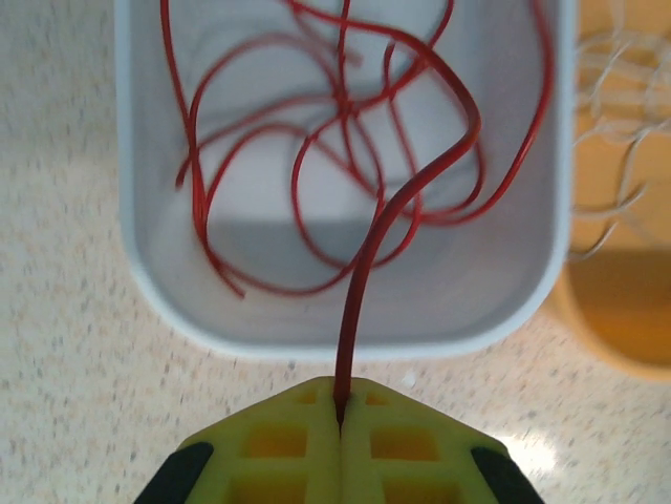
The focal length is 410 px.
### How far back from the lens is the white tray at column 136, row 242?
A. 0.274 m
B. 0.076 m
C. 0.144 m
C

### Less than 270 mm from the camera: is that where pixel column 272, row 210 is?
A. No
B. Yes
B

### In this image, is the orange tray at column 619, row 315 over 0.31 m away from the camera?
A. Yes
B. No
B

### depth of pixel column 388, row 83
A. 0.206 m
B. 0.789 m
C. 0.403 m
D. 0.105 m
A

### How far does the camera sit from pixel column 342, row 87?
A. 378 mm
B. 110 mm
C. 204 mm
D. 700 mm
C

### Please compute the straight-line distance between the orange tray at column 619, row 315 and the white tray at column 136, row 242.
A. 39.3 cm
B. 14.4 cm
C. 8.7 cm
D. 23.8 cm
D

